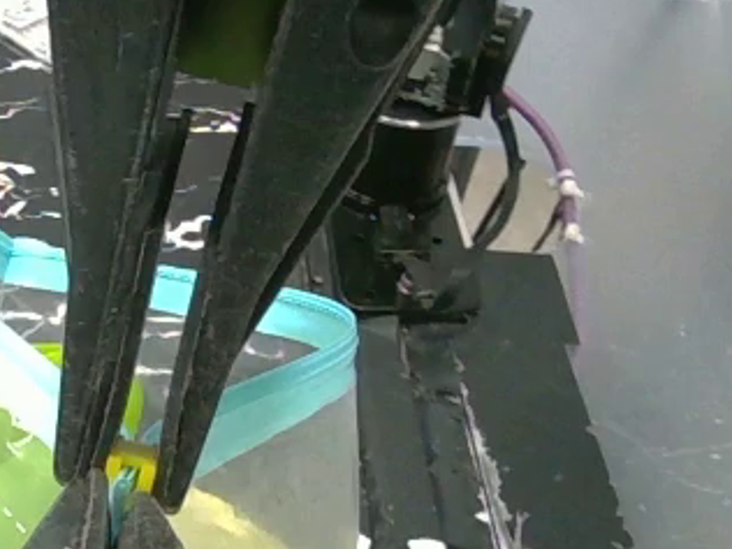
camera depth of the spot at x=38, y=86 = 23.8 inches.
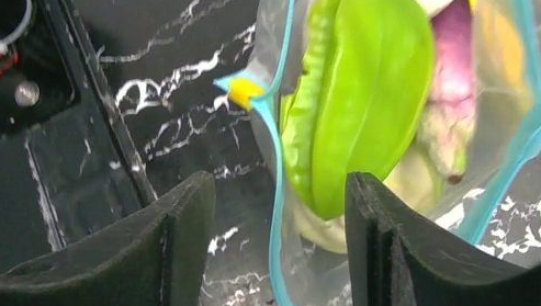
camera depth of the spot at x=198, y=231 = 5.1 inches.
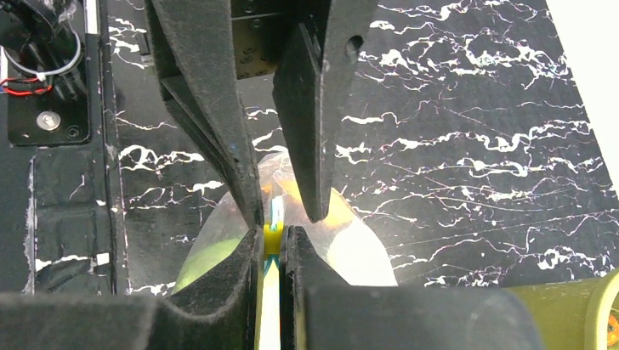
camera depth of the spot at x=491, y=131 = 21.2 inches.
